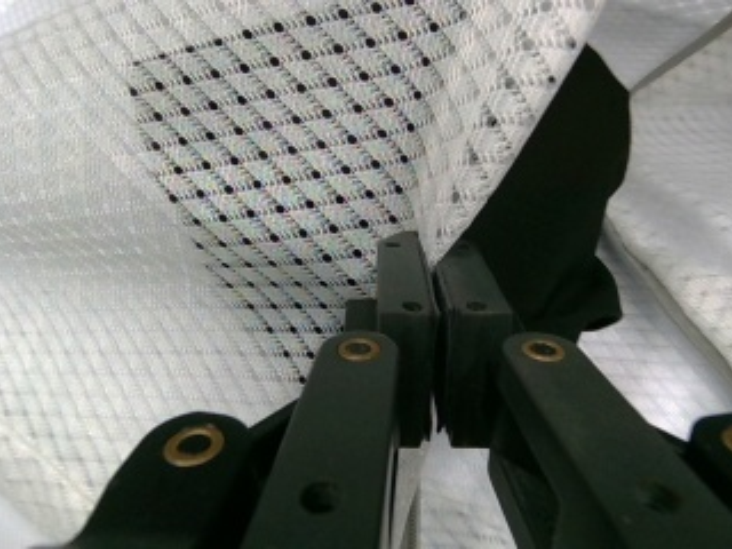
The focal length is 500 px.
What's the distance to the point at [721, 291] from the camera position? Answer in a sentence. It's about 0.17 metres away.
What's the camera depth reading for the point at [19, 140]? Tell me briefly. Close to 0.14 metres.
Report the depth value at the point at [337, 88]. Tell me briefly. Maybe 0.11 metres.
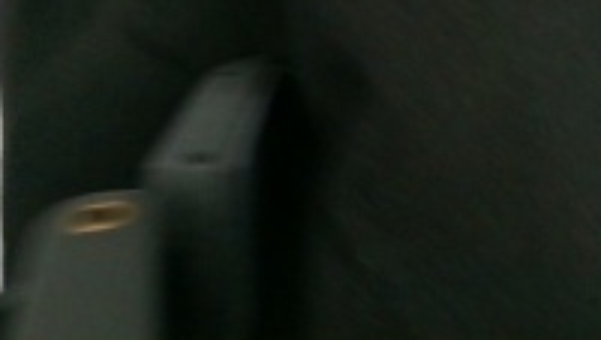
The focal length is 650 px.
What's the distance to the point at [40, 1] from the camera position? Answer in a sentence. It's about 0.12 metres away.
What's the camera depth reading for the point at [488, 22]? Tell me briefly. Close to 0.07 metres.
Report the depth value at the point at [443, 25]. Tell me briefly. Maybe 0.07 metres.
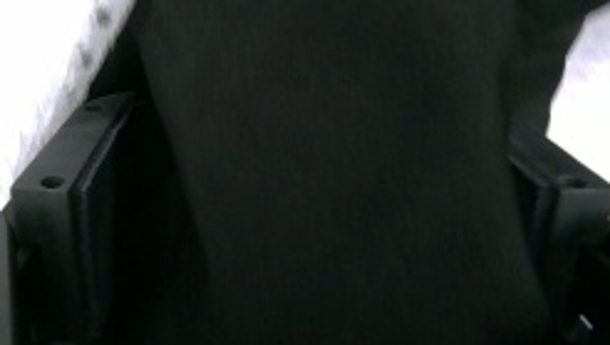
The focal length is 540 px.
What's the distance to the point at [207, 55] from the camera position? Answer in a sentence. It's about 0.08 metres away.
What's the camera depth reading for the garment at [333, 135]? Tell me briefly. Close to 0.07 metres.
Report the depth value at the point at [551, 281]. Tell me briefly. Maybe 0.08 metres.
